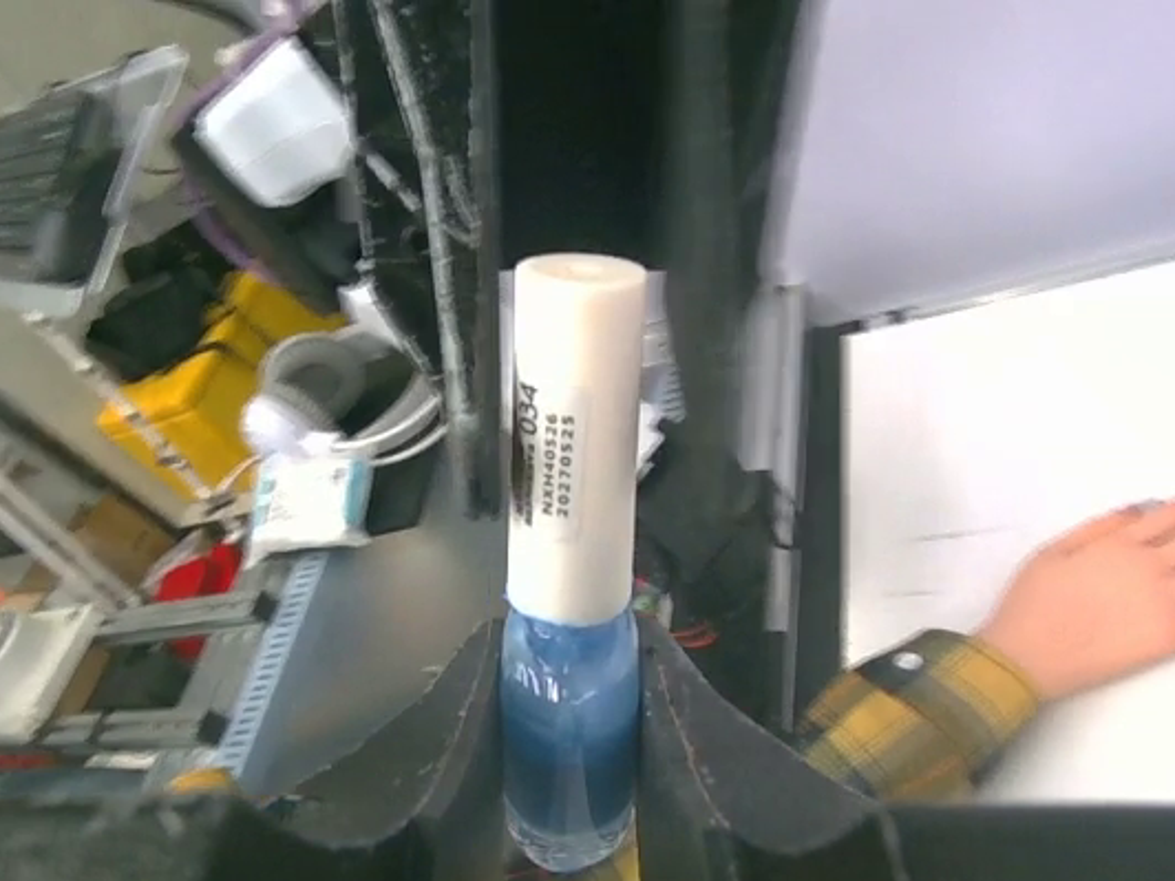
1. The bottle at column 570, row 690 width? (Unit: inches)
0.6 in
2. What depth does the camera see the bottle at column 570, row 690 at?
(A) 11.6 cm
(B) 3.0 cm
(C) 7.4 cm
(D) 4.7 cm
A
